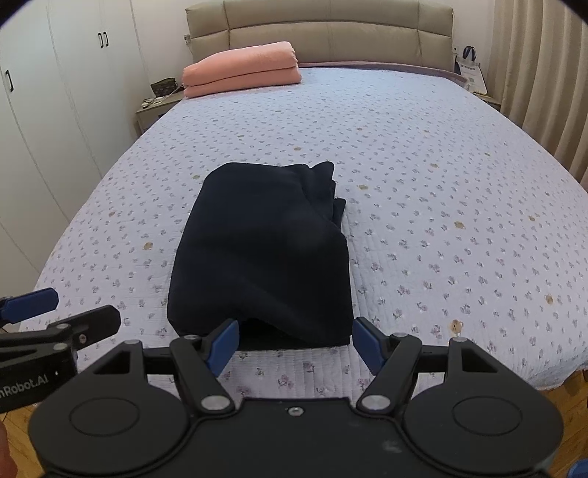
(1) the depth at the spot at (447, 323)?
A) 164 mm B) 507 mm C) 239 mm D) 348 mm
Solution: D)
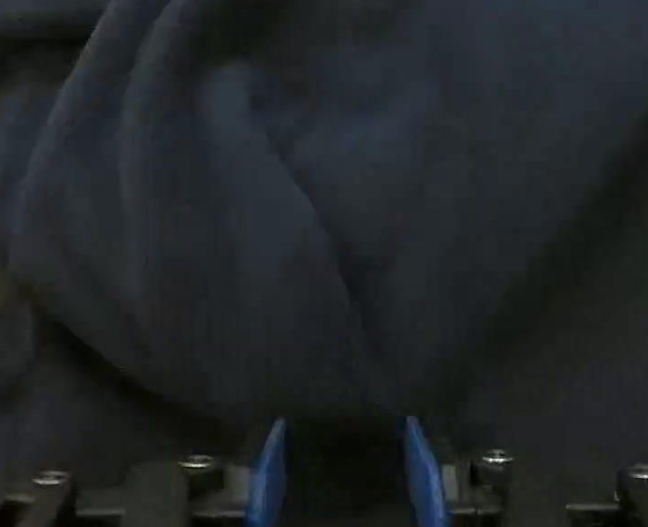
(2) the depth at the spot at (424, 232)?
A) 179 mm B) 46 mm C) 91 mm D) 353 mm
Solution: A)
